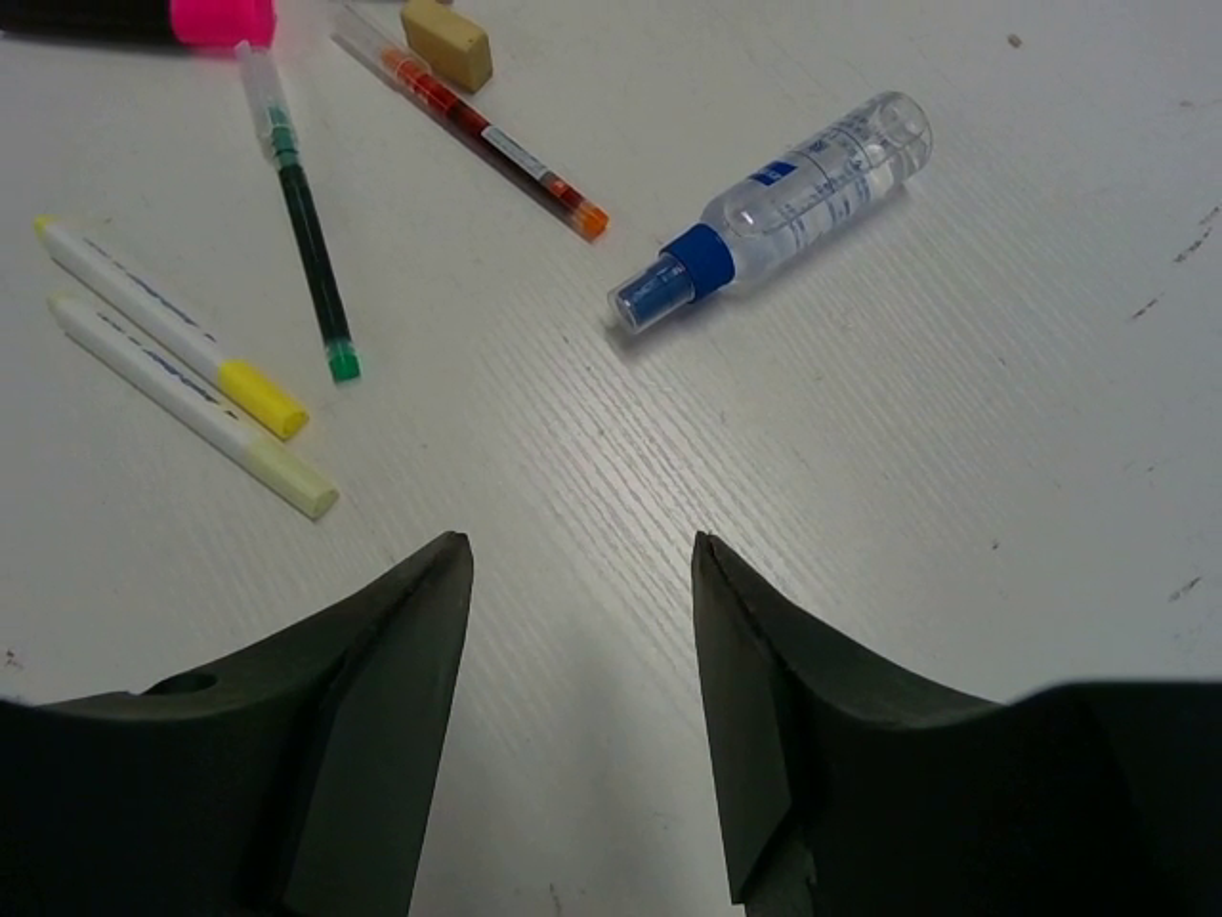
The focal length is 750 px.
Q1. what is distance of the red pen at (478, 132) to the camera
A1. 27.9cm

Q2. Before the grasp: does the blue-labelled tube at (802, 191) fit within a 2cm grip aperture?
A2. no

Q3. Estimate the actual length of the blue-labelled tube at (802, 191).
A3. 13.2cm

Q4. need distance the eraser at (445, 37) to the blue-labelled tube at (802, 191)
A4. 14.4cm

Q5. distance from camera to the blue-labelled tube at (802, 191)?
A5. 25.2cm

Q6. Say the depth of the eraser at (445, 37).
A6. 27.4cm

